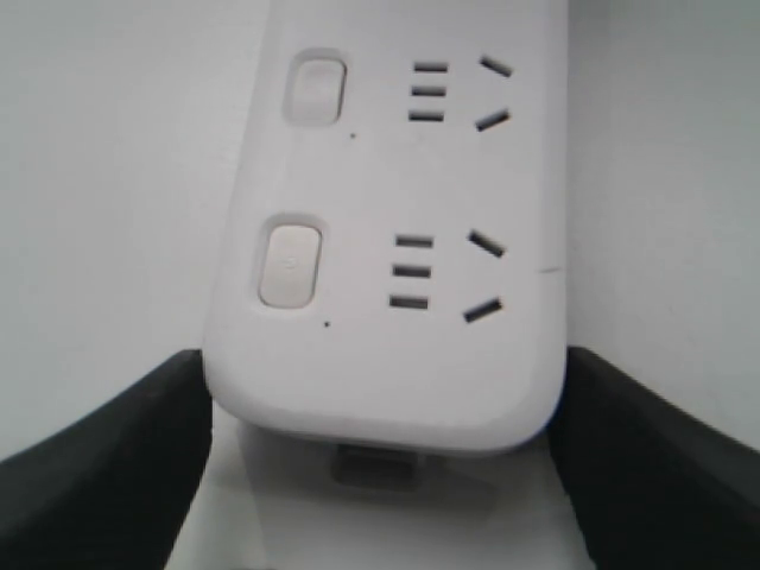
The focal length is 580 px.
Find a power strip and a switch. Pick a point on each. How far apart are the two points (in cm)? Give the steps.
Power strip: at (388, 303), depth: about 11.3 cm
Switch: at (289, 276), depth: about 11.7 cm
Difference across the image: about 2.1 cm
Depth difference = 11.7 - 11.3 = 0.4 cm
Distance = sqrt(difference across the image^2 + depth difference^2) = sqrt(2.1^2 + 0.4^2) = 2.1 cm
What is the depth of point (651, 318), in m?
0.138
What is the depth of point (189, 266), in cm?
15.3
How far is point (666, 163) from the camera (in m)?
0.151
